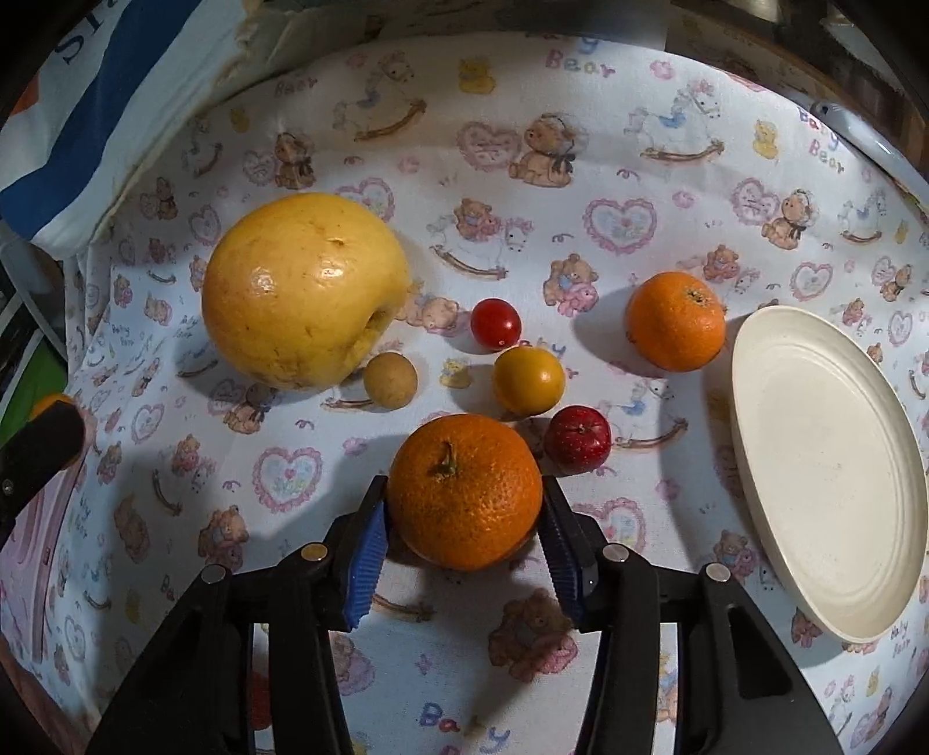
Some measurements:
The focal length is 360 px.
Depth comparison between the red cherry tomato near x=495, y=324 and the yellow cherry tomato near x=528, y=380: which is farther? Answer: the red cherry tomato
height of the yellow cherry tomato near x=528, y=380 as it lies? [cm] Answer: 2.5 centimetres
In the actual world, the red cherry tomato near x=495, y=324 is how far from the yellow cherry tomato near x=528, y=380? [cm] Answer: 4.0 centimetres
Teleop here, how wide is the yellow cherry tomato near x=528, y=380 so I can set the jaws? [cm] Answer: 2.8 centimetres
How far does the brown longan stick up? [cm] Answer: 2.0 centimetres
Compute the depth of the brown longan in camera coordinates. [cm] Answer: 14.4 centimetres
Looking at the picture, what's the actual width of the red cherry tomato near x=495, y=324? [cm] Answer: 2.3 centimetres
